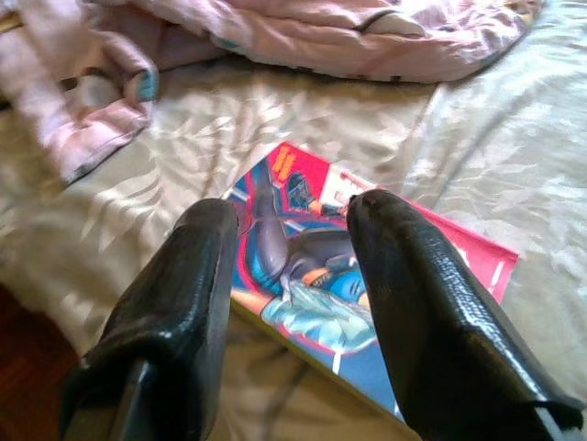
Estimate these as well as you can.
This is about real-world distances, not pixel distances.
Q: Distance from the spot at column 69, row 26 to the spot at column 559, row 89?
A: Approximately 51.2 cm
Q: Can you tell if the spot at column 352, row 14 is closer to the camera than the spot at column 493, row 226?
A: No
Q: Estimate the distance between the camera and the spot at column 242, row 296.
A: Approximately 24.0 cm
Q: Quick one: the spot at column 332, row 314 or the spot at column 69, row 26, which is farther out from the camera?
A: The spot at column 69, row 26
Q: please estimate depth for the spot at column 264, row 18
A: Approximately 40.0 cm
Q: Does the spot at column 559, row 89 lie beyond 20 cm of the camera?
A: Yes
